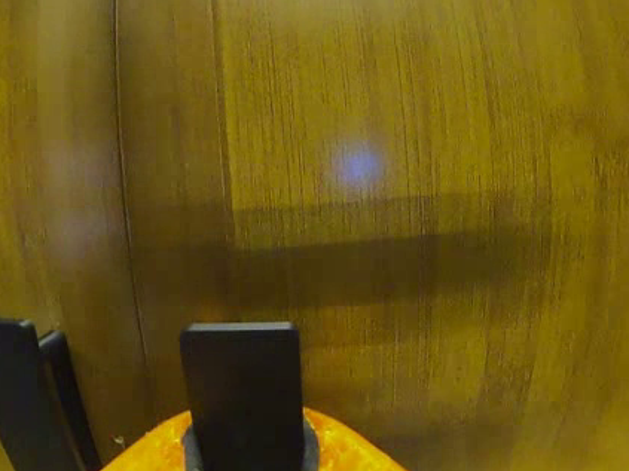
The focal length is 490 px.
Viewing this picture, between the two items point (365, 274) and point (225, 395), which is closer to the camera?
point (225, 395)

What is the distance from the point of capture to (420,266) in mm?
147

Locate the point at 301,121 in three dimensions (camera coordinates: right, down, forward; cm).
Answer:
(-0.4, -3.9, 13.9)

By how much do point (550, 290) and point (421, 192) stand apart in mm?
60

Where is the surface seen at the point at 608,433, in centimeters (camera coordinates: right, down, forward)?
(13.0, 9.7, 16.3)

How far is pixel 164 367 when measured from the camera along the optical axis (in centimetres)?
15.4

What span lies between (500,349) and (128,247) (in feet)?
0.431

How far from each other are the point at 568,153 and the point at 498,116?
0.093ft

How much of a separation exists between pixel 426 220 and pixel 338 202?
28 mm

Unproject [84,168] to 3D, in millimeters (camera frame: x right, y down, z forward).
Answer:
(-75, -25, 142)

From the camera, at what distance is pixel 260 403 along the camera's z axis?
0.374 ft

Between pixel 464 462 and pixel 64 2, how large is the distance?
24.7cm

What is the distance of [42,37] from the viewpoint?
0.135 meters

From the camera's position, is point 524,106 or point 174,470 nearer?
point 174,470

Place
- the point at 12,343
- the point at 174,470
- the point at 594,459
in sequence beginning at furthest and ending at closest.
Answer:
1. the point at 594,459
2. the point at 12,343
3. the point at 174,470

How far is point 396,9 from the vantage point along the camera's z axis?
0.429ft

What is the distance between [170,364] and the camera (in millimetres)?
154

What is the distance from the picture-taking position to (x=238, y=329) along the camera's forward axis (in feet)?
0.367

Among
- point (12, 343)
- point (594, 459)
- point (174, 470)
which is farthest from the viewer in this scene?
point (594, 459)

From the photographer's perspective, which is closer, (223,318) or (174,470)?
(174,470)

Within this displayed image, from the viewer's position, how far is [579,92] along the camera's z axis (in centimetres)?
13.4

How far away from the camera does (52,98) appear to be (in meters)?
0.138

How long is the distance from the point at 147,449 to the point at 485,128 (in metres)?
0.142
